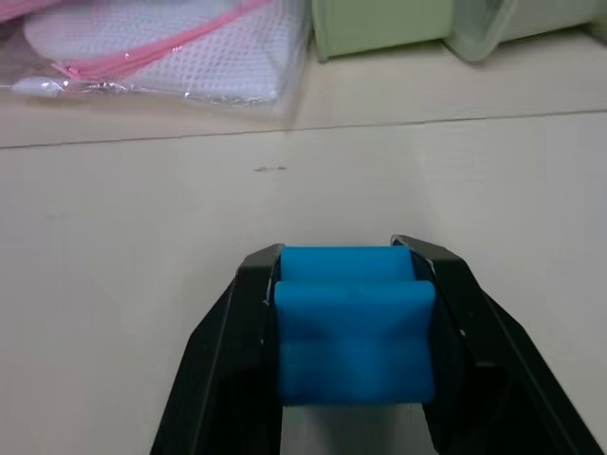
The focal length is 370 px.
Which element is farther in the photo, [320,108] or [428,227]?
[320,108]

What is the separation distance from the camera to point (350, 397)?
0.064 m

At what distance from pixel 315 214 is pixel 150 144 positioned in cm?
8.6

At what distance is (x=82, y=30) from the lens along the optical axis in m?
0.186

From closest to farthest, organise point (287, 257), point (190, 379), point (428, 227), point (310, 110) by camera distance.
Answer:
point (190, 379) < point (287, 257) < point (428, 227) < point (310, 110)

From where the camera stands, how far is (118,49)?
0.177m

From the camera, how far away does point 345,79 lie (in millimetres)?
188

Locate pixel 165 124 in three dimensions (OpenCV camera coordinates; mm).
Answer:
(-65, -47, 174)

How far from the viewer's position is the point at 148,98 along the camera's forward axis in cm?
18.4

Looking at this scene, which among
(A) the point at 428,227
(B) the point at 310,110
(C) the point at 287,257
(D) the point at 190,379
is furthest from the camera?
(B) the point at 310,110

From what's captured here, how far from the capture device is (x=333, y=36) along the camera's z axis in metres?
0.182

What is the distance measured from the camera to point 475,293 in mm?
64

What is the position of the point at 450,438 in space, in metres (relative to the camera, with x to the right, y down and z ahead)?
(0.025, 0.036, 0.061)

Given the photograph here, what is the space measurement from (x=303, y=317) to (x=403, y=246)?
0.029 meters

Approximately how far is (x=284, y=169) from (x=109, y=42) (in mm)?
112

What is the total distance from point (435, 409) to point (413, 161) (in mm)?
107

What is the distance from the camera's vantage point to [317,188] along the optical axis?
14.7 centimetres

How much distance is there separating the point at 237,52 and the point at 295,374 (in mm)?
156

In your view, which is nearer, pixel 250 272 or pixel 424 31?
pixel 250 272

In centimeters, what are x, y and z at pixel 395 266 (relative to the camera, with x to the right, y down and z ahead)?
(1.9, 0.9, 7.7)

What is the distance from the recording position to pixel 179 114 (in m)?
0.177

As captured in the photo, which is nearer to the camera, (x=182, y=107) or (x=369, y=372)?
(x=369, y=372)

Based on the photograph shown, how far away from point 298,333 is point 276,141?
11.3cm
